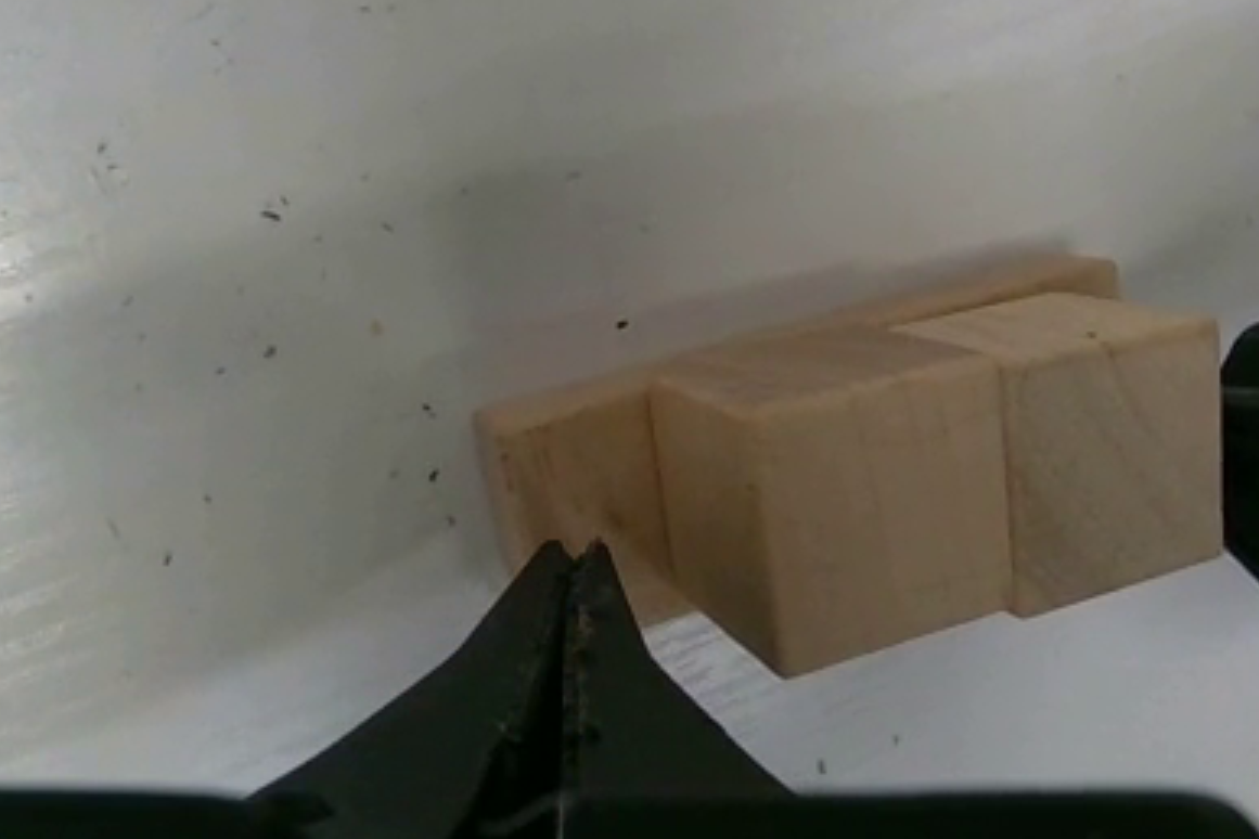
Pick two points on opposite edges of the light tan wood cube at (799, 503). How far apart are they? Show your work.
True span ≈ 3.8 cm
Edge pixels: (669, 522), (1004, 474)
Apparent span = √((1004 - 669)² + (522 - 474)²) = 338 px
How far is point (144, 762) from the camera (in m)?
0.157
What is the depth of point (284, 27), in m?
0.146
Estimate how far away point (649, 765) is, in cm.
8.4
